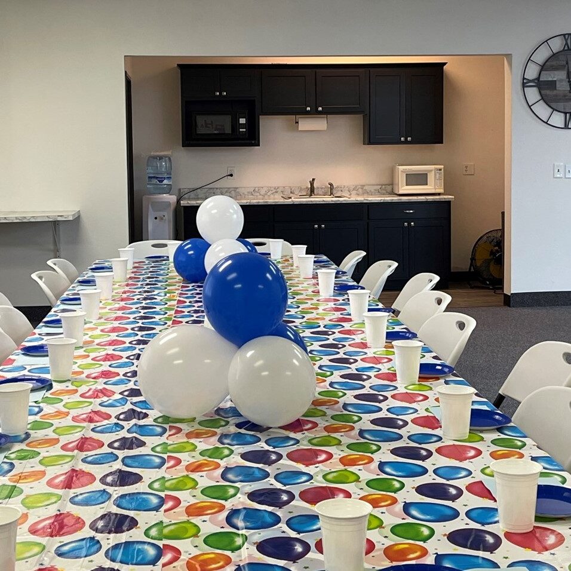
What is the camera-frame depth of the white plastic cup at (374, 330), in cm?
250.2
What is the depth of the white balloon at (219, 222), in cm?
414.1
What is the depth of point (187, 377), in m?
1.809
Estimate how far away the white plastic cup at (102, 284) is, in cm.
347.7
